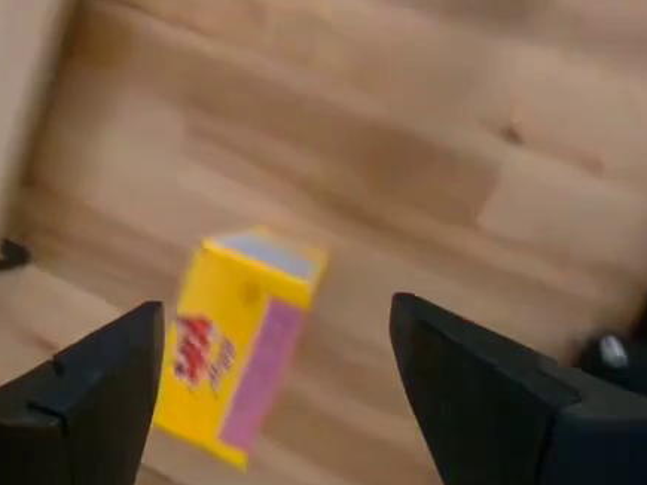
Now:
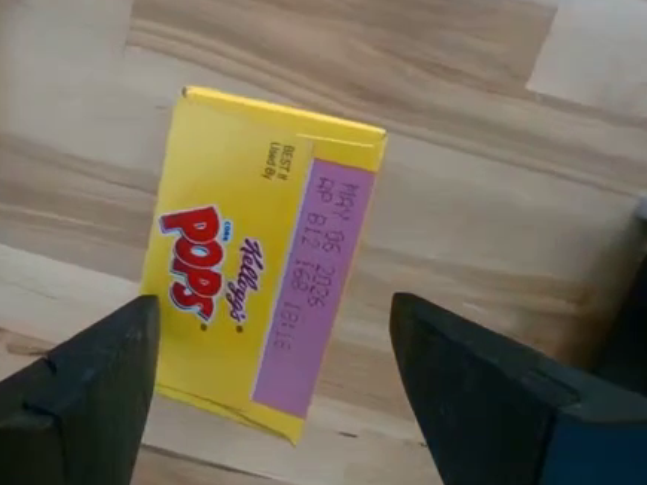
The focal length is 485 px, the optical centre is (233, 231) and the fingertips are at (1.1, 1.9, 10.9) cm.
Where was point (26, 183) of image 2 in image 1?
[93, 242]
